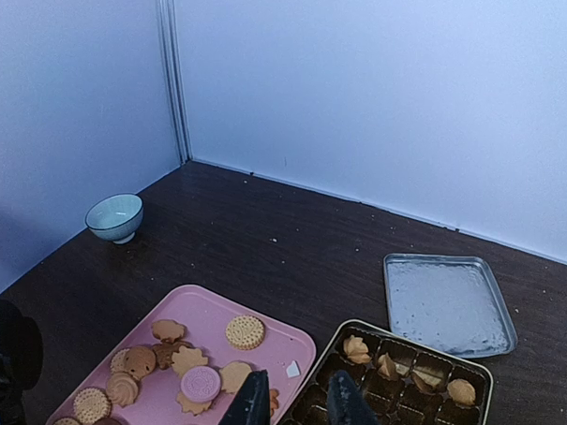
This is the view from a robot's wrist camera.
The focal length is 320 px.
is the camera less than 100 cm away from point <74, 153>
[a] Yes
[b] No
[a]
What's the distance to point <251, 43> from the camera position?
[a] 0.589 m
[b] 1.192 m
[a]
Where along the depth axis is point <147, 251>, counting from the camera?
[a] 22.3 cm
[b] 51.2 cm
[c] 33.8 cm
[b]
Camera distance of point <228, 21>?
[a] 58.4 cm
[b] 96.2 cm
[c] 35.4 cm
[a]
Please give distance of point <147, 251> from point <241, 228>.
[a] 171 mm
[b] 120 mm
[a]
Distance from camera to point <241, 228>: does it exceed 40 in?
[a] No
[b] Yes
[a]
